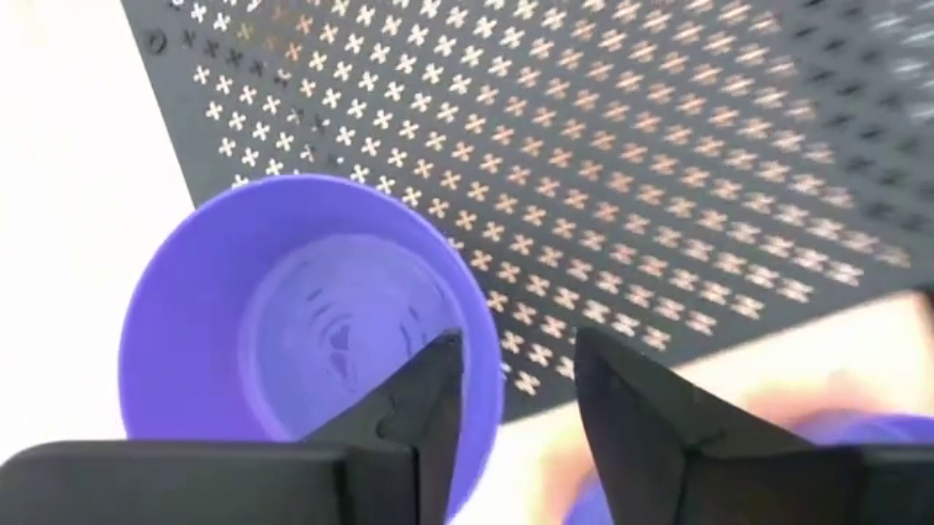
Prompt: Need the left-right offset of the blue bowl at 308,312 wrt the fingertips. (in centimetres) Round it. Don't use digits.
Response: left eight centimetres

Prompt: From where this photo was taken, how far away is the blue bowl at 308,312 (centimetres)? Round it. Don't use digits.
Response: nineteen centimetres

